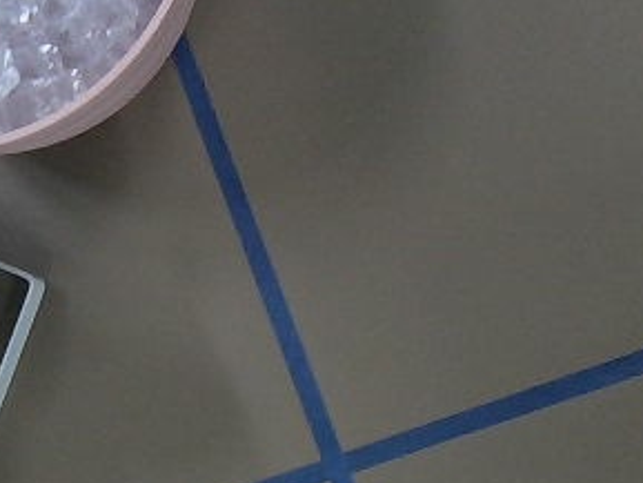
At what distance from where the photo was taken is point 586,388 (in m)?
0.437

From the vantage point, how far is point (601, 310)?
442mm

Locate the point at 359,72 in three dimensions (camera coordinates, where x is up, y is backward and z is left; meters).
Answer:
(0.074, -0.470, -0.016)

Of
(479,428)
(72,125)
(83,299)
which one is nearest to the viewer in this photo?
(72,125)

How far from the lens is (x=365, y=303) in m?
0.454

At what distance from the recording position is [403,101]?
0.465 m

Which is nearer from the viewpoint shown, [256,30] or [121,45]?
[121,45]

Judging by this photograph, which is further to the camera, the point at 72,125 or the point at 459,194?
the point at 459,194

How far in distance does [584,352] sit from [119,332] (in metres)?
0.204

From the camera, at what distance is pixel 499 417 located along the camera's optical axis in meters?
0.440

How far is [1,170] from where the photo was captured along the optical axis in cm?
48.5

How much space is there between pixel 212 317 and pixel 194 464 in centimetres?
6.6

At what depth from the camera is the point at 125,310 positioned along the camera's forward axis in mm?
467

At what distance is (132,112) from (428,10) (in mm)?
140

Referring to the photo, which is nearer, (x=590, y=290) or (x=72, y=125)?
(x=72, y=125)

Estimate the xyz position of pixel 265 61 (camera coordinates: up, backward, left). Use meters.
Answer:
(0.081, -0.476, 0.025)

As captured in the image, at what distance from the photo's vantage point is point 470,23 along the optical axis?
467 millimetres

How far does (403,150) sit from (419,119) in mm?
15

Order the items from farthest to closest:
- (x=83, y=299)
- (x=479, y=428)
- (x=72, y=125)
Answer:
(x=83, y=299)
(x=479, y=428)
(x=72, y=125)

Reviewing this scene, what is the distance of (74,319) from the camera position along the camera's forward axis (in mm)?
470

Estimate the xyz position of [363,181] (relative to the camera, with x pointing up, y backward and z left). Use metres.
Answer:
(0.026, -0.462, -0.018)

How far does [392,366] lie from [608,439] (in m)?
0.094

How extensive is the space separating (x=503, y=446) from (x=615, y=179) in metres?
0.122
